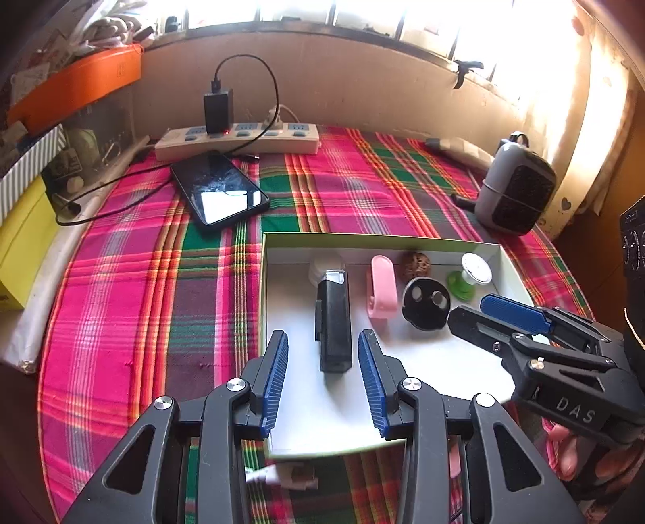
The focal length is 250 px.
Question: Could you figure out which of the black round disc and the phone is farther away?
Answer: the phone

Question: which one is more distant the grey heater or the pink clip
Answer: the grey heater

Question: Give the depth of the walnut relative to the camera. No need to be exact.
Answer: 194 mm

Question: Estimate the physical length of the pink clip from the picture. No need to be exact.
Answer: 48 mm

